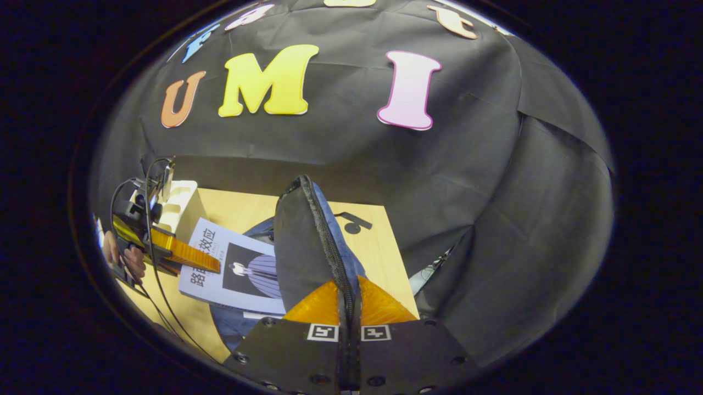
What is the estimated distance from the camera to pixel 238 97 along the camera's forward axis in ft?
1.352

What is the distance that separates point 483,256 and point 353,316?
0.753m

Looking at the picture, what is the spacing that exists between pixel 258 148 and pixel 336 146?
28.3 centimetres

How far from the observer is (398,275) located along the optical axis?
48.0 centimetres

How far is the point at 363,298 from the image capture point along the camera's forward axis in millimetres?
106

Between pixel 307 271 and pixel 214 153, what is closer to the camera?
pixel 307 271

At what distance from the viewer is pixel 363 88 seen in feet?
1.282

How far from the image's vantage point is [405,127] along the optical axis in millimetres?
461

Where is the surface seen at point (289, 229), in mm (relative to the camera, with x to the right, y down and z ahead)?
(-58, 16, 171)

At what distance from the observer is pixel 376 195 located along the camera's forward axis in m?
0.682

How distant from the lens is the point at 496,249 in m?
0.512

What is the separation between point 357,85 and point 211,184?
777 millimetres

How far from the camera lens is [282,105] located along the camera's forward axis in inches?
17.47

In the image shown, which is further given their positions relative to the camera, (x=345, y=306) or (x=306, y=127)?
(x=306, y=127)

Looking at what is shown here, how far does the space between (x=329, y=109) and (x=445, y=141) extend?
14.64 inches

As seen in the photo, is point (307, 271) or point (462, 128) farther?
point (462, 128)

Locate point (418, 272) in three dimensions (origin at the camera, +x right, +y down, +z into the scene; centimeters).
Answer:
(45.7, 42.9, 107.2)

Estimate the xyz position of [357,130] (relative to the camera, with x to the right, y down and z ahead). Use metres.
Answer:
(0.028, -0.286, 0.491)

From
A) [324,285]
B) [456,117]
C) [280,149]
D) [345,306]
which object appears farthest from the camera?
[280,149]

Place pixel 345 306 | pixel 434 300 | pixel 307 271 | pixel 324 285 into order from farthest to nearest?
pixel 434 300 > pixel 307 271 > pixel 324 285 > pixel 345 306

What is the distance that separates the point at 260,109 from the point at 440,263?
4.044 ft

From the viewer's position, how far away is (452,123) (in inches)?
16.55

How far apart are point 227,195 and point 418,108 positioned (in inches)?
32.59
